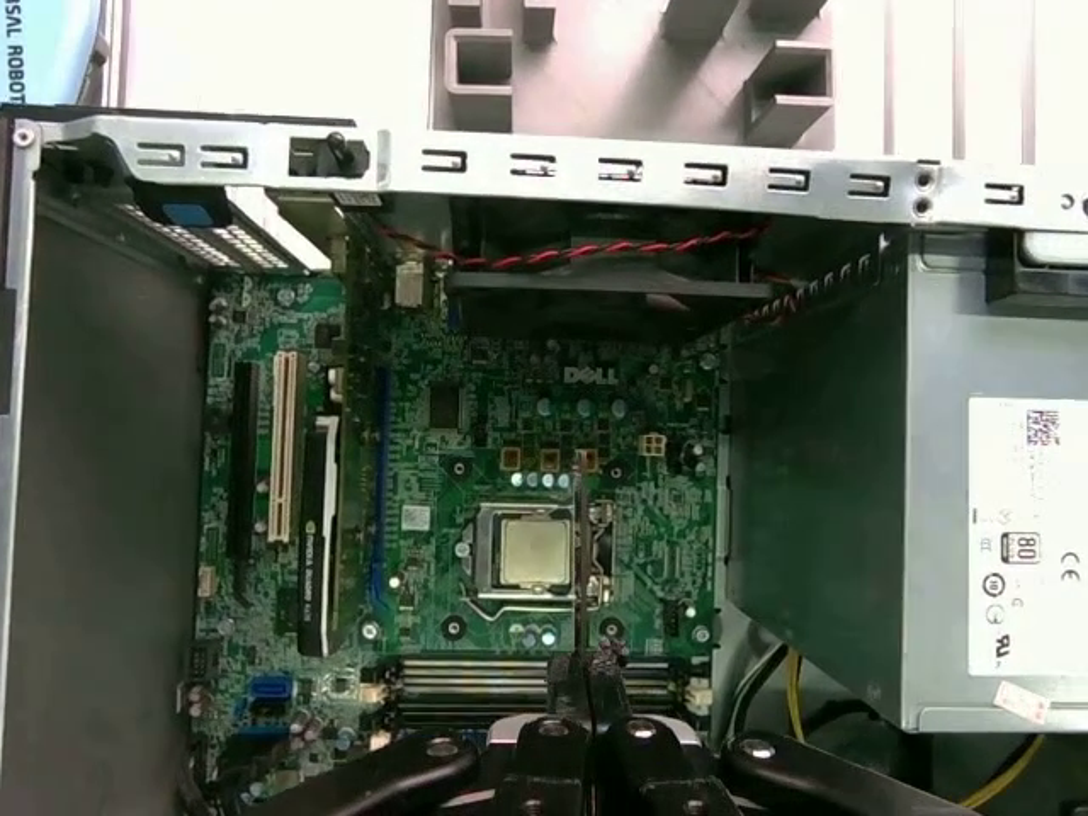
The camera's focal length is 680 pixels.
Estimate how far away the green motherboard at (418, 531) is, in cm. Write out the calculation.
Physical size ~ 24.3 cm
Opposite edges: (202, 526), (715, 539)
Apparent size = sqrt((715 - 202)**2 + (539 - 526)**2) = 513 px
Distance from the camera = focal length * physical size / apparent size = 680 * 24.3 / 513 = 32.2 cm
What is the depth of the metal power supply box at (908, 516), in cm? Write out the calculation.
Physical size ~ 13.7 cm
Opposite edges: (908, 237), (908, 728)
Apparent size = 728 - 237 = 491 px
Distance from the camera = focal length * physical size / apparent size = 680 * 13.7 / 491 = 19.0 cm
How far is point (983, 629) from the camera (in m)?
0.187
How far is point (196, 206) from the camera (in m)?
0.188
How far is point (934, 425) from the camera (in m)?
0.188
